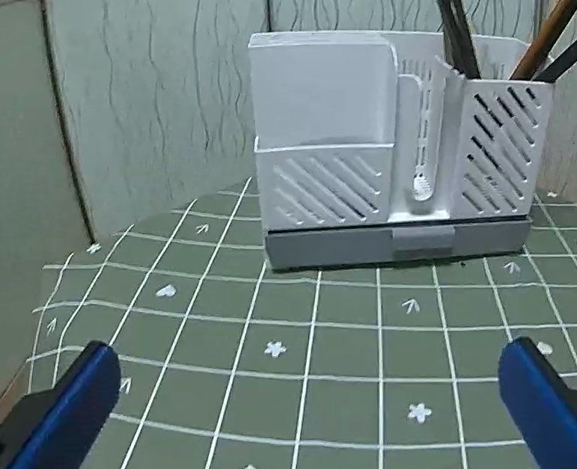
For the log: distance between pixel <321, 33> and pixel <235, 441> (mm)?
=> Estimated: 311 millimetres.
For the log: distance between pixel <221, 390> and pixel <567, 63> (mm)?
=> Estimated: 343 millimetres.
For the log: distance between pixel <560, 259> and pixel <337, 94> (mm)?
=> Estimated: 260 millimetres.
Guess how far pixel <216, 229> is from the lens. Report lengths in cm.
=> It's 45.0 centimetres away.
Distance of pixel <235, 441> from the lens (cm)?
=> Close to 25.2 centimetres.
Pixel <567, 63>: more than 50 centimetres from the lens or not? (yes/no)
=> No.
